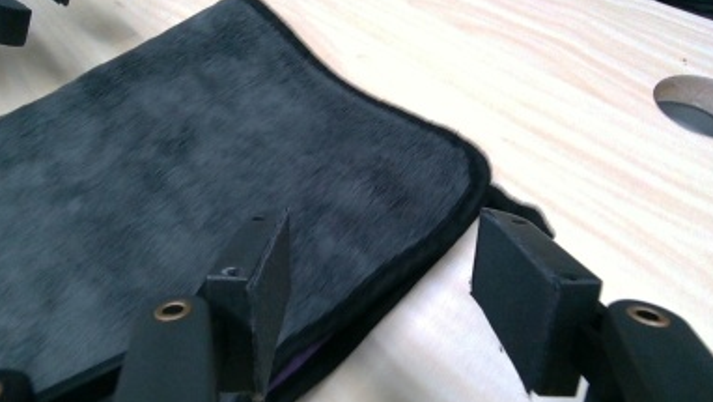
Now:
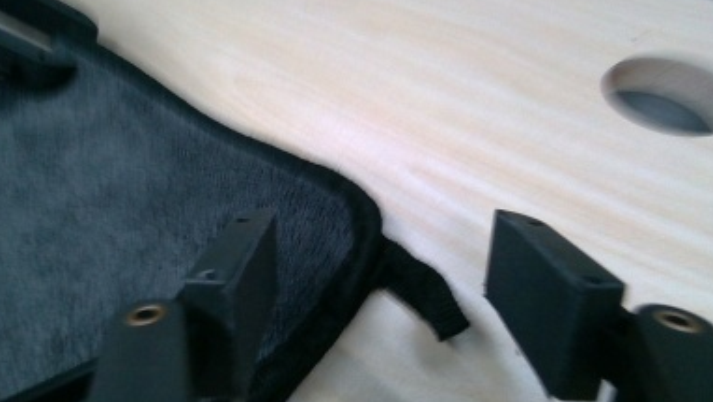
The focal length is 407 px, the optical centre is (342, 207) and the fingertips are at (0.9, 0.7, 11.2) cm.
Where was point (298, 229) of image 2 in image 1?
[430, 169]
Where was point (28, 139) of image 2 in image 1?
[209, 81]
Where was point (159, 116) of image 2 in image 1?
[311, 76]
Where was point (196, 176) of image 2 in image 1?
[348, 123]
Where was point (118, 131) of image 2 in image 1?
[279, 83]
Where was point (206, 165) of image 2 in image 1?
[355, 116]
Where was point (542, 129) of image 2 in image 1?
[603, 121]
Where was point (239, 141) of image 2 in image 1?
[379, 102]
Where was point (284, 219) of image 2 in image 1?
[419, 161]
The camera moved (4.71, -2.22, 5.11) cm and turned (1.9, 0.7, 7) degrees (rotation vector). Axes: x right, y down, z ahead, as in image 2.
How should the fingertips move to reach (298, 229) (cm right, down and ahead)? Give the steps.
In image 1: (430, 169)
Lens distortion: small
Corrected for the turn = (430, 169) rotated by (-1.9, -0.7, -7) degrees = (420, 173)
Parallax in x = 420 − 298 = 122 px
Pixels from centre = 420 − 342 = 78 px
Depth = (focal length × move right − pixels from centre × move ahead) ÷ parallax = (407 × 4.71 − 78 × 5.11) ÷ 122 = (1916.97 − 398.58) ÷ 122 = 1518.39 ÷ 122 = 12.4 cm
Right of the camera = (x − centre x) × depth ÷ focal length = (298 − 342) × 12.4 ÷ 407 = -1.3 cm
Down from the camera = (y − centre y) × depth ÷ focal length = (229 − 207) × 12.4 ÷ 407 = 0.7 cm
Offset = (right, down, depth) − fingertips = (-1.3, 0.7, 12.4) − (0.9, 0.7, 11.2) = (-2.2, 0.0, 1.2) cm
If I closed now, would that point be between the fingertips? maybe
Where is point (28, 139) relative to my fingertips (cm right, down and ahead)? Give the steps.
In image 1: (209, 81)
Lens distortion: small
Corrected for the turn = (209, 81) rotated by (-1.9, -0.7, -7) degrees = (191, 112)
Parallax in x = 191 − 28 = 163 px
Pixels from centre = 191 − 342 = -151 px
Depth = (focal length × move right − pixels from centre × move ahead) ÷ parallax = (407 × 4.71 − (-151) × 5.11) ÷ 163 = (1916.97 − (-771.61)) ÷ 163 = 2688.58 ÷ 163 = 16.5 cm
Right of the camera ≈ -12.9 cm
Down from the camera ≈ -2.8 cm
Offset = (right, down, depth) − fingertips = (-12.9, -2.8, 16.5) − (0.9, 0.7, 11.2) = (-13.8, -3.5, 5.3) cm
If I closed now, would that point be between the fingertips? no
